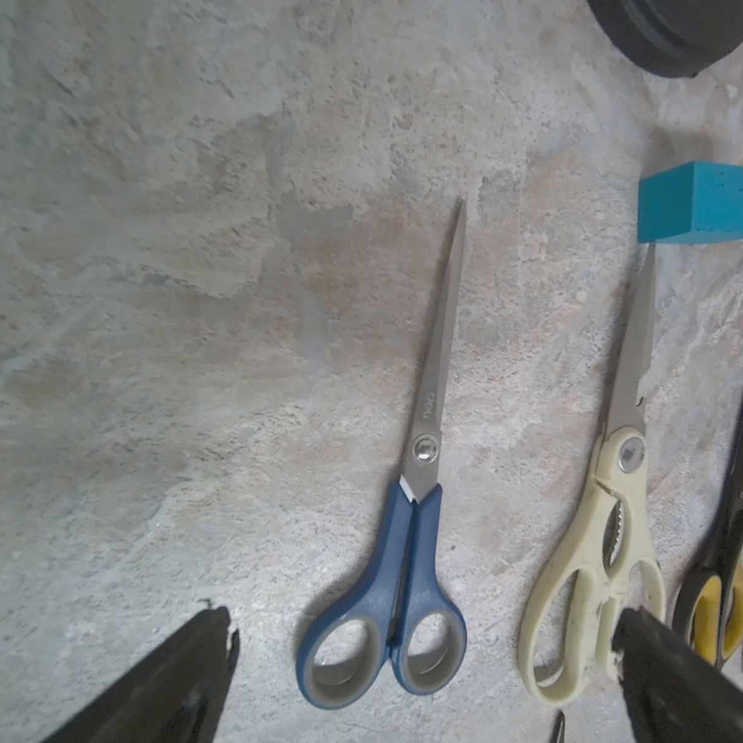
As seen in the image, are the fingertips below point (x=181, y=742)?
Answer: No
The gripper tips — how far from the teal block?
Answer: 171 millimeters
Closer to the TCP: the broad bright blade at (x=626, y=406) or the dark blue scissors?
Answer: The dark blue scissors
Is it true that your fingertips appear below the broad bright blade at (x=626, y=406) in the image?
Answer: Yes
